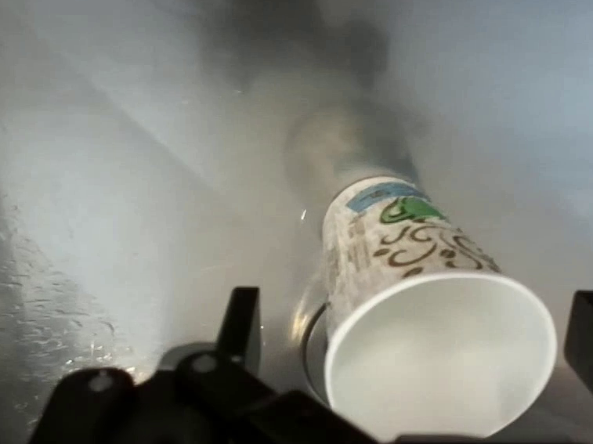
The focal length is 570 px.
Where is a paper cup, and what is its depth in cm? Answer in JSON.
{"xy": [442, 330], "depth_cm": 21.8}
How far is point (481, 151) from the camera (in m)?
0.295
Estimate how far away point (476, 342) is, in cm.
22.2
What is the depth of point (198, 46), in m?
0.257
